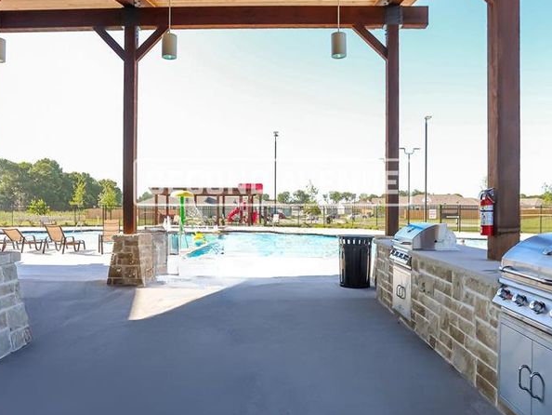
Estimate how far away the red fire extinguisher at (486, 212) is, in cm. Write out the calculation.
Edges: (487, 188), (485, 236)
True size ≈ 38.6 cm
Size in pixels = √((487 - 485)² + (236 - 188)²) = 48 px
Focal length ≈ 440 px
Distance = focal length · true size / size in pixels = 440 · 38.6 / 48 = 353.8 cm
